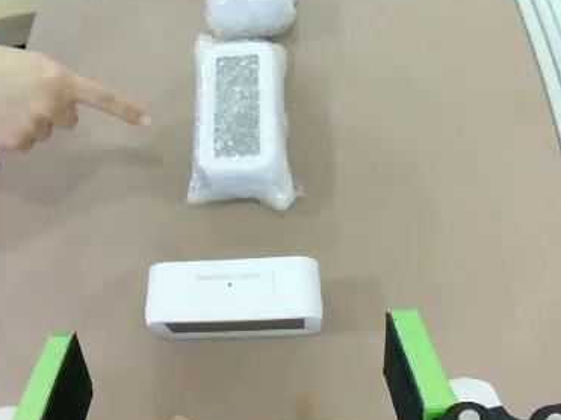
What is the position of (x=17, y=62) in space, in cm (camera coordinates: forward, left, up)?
(38.0, 20.2, 11.3)

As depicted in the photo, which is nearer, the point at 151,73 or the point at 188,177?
the point at 188,177

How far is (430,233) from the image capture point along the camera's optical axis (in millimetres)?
493

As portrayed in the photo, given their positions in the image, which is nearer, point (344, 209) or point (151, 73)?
point (344, 209)

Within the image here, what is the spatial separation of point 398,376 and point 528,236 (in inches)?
16.27

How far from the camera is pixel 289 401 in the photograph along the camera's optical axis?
44.2 cm

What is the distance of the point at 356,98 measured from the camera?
0.550 metres

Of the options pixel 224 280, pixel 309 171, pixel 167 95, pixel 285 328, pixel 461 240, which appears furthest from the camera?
pixel 167 95

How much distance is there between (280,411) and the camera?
43.9cm

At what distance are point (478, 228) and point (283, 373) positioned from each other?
0.221m

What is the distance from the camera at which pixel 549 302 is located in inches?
18.19

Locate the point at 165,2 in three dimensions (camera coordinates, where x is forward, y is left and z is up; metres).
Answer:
(0.614, 0.135, 0.248)

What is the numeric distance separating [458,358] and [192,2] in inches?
18.94

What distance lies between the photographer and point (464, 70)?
1.832 ft

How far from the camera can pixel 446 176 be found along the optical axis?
1.684 feet

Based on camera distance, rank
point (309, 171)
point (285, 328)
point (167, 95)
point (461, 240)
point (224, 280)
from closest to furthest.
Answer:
point (224, 280) → point (285, 328) → point (461, 240) → point (309, 171) → point (167, 95)

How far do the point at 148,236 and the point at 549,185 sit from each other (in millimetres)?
395

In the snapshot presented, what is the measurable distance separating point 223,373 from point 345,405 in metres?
0.107

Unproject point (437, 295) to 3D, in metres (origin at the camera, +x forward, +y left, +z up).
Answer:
(0.471, -0.140, -0.076)

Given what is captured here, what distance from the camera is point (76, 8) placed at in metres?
0.621

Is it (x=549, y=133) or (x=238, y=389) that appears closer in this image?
(x=238, y=389)

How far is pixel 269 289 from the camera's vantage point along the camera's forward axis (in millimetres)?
405

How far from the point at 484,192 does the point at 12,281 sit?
0.465m
